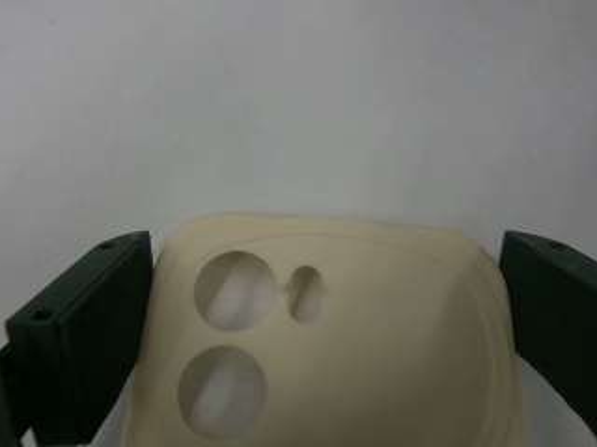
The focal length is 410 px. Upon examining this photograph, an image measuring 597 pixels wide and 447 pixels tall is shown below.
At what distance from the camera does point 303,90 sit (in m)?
0.13

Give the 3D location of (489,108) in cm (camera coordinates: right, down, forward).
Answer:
(5.9, -3.5, 12.5)

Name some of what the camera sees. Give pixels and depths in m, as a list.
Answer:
- cream phone case (362, 354): 0.082 m

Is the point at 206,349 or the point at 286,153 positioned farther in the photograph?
the point at 286,153

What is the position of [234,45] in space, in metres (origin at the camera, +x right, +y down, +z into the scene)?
(-0.021, -0.058, 0.131)

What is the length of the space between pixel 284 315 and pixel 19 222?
0.08 meters

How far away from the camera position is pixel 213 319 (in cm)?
8.8

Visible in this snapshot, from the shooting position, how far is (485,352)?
8.3cm

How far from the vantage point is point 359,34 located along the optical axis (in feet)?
0.44

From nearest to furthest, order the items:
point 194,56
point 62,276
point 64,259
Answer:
point 62,276 < point 64,259 < point 194,56

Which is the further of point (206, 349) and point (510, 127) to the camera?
point (510, 127)

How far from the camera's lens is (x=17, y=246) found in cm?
10.7

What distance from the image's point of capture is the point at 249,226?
0.09 meters

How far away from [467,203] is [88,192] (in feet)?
0.35

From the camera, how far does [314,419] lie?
7.9 centimetres

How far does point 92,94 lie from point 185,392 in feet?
0.31

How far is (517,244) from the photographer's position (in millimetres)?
86

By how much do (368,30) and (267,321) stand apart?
103 mm
